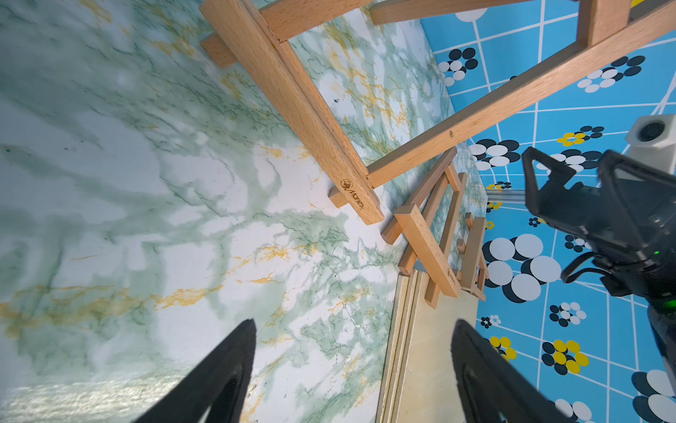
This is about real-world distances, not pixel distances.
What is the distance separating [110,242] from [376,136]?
28.6cm

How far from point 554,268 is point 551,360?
10.01 inches

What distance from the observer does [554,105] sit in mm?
536

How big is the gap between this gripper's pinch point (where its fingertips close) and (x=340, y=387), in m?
0.251

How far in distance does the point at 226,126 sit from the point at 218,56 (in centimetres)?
4.4

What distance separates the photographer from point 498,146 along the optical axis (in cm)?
70.1

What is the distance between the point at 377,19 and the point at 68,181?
341 mm

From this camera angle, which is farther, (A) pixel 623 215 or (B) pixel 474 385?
(A) pixel 623 215

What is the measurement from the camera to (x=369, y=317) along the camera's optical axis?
12.97 inches

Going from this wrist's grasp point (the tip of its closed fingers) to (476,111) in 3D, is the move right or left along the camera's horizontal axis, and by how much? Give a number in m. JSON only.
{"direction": "right", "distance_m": 0.098}

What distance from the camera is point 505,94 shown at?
0.171 metres

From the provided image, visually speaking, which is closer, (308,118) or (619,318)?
(308,118)

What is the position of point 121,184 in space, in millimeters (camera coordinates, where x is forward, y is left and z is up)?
(136, 132, 8)

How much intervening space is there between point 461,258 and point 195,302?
650mm

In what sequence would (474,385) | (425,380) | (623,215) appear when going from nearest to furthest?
(474,385)
(623,215)
(425,380)

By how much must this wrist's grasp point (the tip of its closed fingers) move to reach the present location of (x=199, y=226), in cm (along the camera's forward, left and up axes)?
(7.1, 10.6, 3.3)

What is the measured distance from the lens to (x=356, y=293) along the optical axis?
30.4 cm

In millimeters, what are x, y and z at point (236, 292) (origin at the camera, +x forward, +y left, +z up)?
(188, 90, -70)

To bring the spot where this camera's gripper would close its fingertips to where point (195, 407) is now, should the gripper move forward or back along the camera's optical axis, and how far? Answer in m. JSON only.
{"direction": "back", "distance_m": 0.034}

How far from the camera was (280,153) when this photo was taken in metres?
0.214

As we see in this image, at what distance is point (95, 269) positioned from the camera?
129 millimetres

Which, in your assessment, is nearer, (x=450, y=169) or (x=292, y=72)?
(x=292, y=72)

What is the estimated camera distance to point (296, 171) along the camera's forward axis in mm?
228

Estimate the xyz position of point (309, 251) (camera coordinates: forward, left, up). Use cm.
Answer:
(24.3, 4.1, -5.0)

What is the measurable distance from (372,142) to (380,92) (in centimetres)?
7.2

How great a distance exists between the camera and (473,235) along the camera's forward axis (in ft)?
2.122

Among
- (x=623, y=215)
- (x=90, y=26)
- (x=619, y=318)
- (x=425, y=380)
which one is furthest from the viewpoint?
(x=619, y=318)
